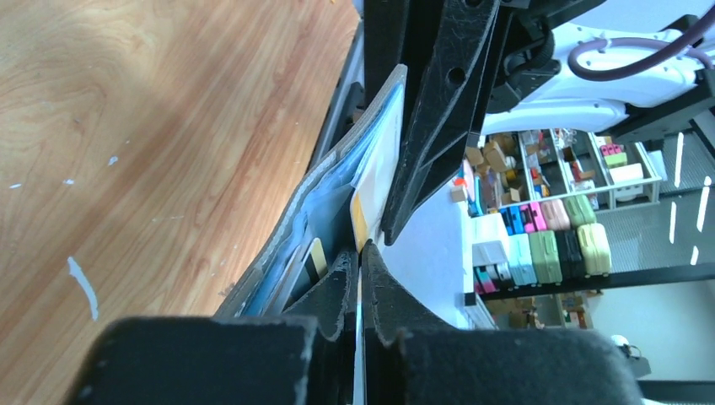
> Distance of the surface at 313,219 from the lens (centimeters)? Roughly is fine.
~11 cm
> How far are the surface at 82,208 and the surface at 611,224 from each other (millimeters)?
~4818 mm
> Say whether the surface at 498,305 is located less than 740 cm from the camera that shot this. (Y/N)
Y
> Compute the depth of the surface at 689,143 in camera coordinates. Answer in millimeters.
~4144 mm
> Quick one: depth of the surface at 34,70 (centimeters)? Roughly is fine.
~18 cm
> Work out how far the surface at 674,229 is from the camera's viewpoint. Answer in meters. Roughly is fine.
~3.77 m
